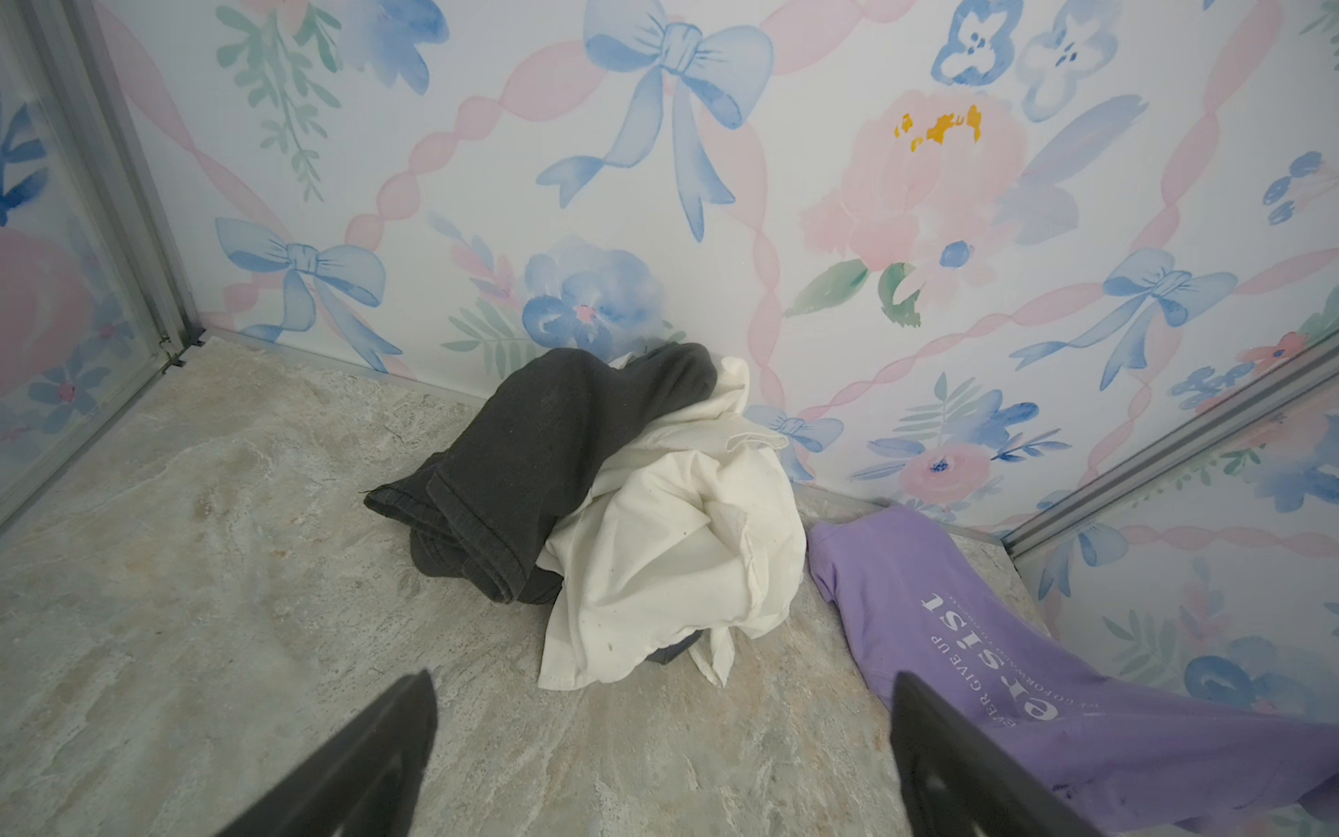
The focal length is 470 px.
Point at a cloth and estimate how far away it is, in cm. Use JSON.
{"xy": [490, 492], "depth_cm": 30.4}
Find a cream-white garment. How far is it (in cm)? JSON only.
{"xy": [676, 553], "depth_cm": 32.9}
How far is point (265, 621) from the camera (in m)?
0.348
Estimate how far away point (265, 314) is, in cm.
49.2
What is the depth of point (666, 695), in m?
0.426
